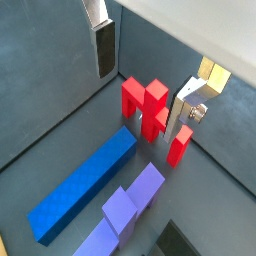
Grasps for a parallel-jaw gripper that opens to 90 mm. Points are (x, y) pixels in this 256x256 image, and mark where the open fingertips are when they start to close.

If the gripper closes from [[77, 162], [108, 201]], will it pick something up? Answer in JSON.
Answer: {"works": true}

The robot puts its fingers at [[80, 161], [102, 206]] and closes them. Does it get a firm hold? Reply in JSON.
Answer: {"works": true}

